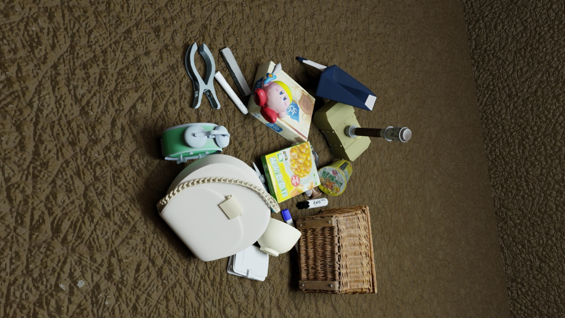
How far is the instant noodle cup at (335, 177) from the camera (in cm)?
127.7
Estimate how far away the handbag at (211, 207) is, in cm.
86.7
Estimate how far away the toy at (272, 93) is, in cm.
105.8
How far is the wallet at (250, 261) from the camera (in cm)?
99.6
